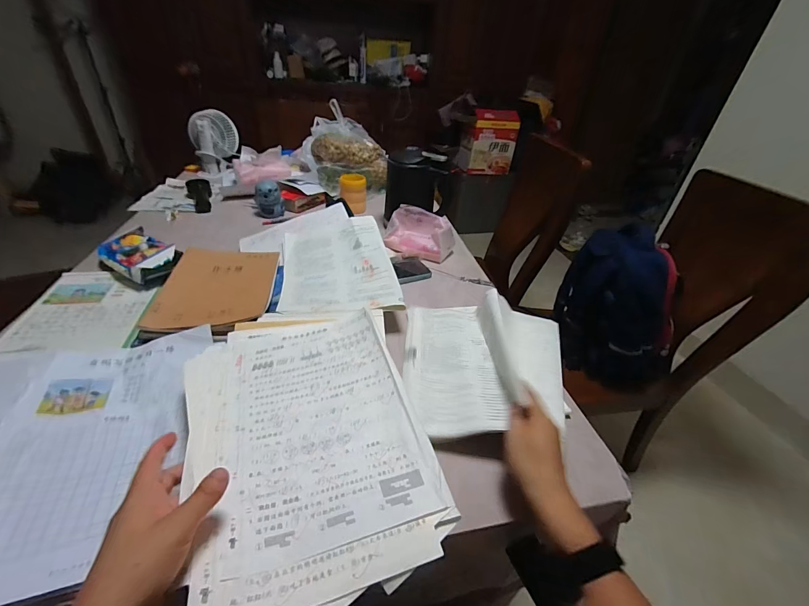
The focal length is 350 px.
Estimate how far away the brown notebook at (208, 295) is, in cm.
61.2
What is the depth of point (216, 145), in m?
1.12
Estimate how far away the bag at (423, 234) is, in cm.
82.7
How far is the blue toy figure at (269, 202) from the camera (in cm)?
94.3
